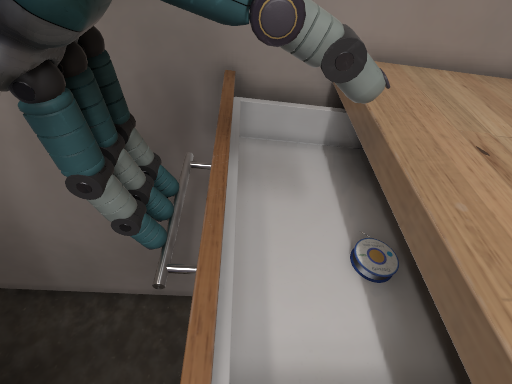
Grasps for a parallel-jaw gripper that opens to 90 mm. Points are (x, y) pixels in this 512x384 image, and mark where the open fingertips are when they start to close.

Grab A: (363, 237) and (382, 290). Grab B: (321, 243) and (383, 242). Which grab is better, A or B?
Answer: A

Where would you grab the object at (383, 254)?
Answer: [[346, 243], [400, 282]]

